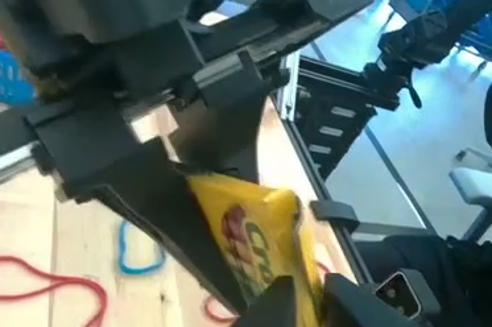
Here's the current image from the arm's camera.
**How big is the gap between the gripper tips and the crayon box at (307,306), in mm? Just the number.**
4

